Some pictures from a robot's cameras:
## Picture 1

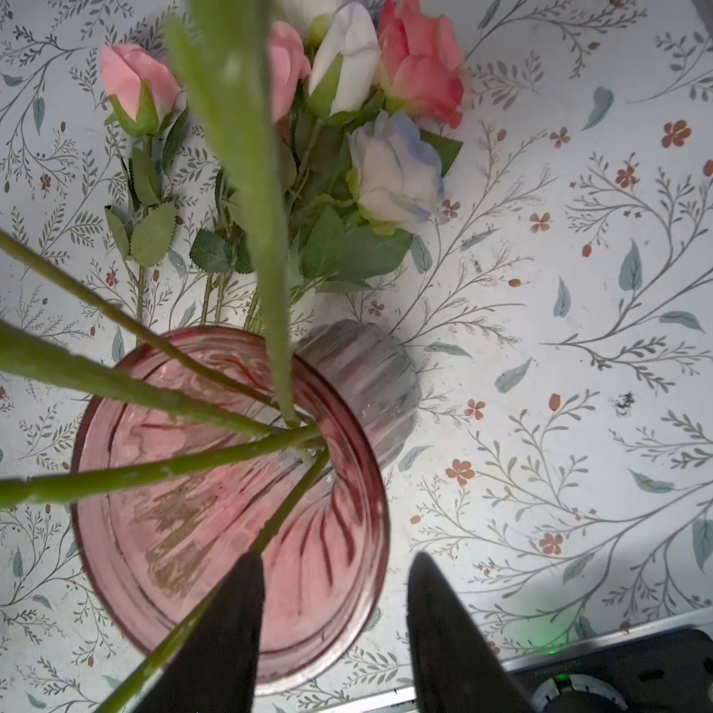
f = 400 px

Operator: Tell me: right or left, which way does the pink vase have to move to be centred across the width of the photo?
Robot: right
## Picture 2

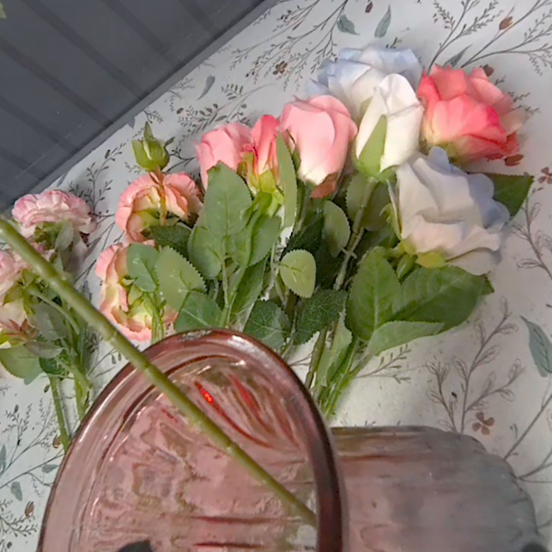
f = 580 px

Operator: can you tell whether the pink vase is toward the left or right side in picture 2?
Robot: right
